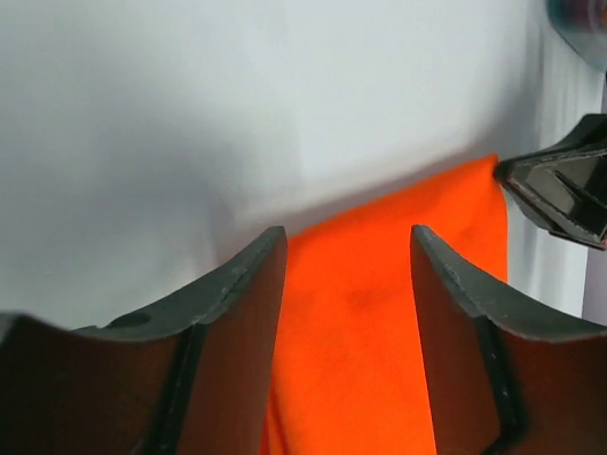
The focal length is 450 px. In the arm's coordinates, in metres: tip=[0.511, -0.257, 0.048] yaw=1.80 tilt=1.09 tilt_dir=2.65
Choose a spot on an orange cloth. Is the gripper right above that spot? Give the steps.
Orange cloth: at (348, 383)
Where the gripper would land: (289, 221)
Gap right in the picture ≈ 0.027 m
Gap up in the picture ≈ -0.078 m
Picture right, in the arm's axes = (cos(yaw), sin(yaw)) = (cos(1.80), sin(1.80)) = (-0.227, 0.974)
Picture up, in the arm's axes = (-sin(yaw), cos(yaw)) = (-0.974, -0.227)
Move = gap right × picture right + gap up × picture up = 0.027 × (-0.227, 0.974) + (-0.078) × (-0.974, -0.227) = (0.070, 0.044) m
Goal = tip + move = (0.511, -0.257) + (0.070, 0.044) = (0.581, -0.213) m
Length of the move = √(0.070² + 0.044²) = 0.083 m
Lined up (within 0.02 m)? 0.083 ≥ 0.02, so no
